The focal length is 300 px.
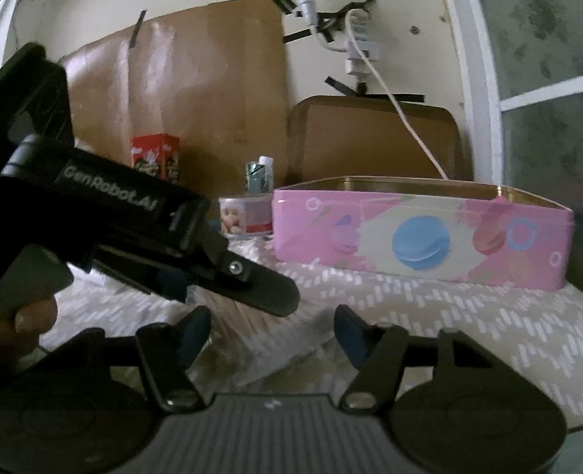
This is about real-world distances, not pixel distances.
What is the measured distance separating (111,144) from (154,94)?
162mm

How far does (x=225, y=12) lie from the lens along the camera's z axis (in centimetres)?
52.8

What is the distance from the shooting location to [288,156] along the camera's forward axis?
586 mm

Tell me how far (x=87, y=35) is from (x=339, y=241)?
0.890m

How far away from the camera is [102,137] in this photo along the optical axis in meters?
0.609

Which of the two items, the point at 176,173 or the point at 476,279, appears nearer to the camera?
the point at 476,279

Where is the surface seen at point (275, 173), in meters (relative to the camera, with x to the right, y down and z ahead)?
(-0.032, -0.128, 0.598)

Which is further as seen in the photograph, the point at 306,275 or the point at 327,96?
the point at 327,96

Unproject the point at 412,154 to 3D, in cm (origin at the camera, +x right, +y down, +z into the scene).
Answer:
(22.9, -15.5, 52.3)

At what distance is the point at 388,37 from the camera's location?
520mm

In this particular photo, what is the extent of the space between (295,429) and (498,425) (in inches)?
1.65

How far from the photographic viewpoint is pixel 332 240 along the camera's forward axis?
25.1 cm

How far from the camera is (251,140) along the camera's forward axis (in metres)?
0.587

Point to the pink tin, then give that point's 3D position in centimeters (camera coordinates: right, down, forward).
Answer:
(421, 239), at (10.1, 0.1, 21.8)

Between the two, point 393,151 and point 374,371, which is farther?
point 393,151

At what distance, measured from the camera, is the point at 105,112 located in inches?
23.49

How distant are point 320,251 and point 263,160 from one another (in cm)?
33.3

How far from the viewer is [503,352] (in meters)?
0.118
